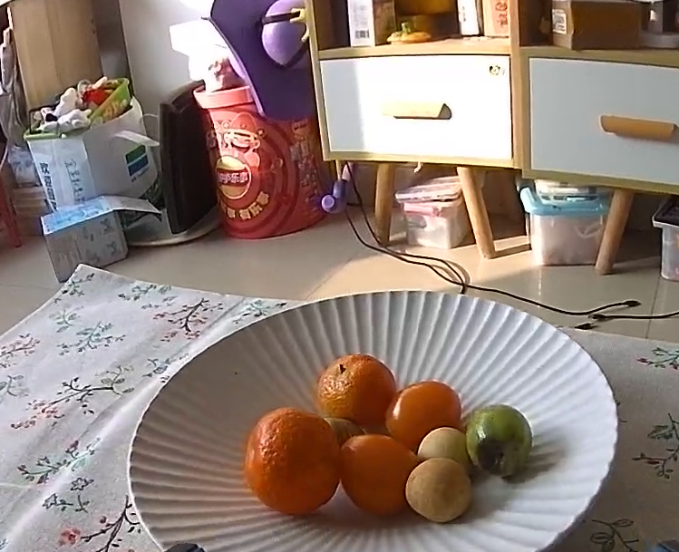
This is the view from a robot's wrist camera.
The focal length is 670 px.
Question: Let me know the depth of the spot at pixel (525, 446).
Answer: 0.25 m

Question: How far away does the spot at pixel (546, 269) sit from the point where this was shot?
Answer: 1.18 m

Question: What depth does the camera see the spot at pixel (256, 261) at?
Answer: 1.37 m

Question: How far would I have to move to get from the spot at pixel (256, 261) to the spot at pixel (146, 312) in a straight line?
Answer: 0.88 m

Question: What depth would a depth sensor at the camera report for the spot at pixel (146, 312)?
Answer: 0.49 m

Question: how far away is the spot at pixel (157, 245) from the camera in this shot
Answer: 1.54 m

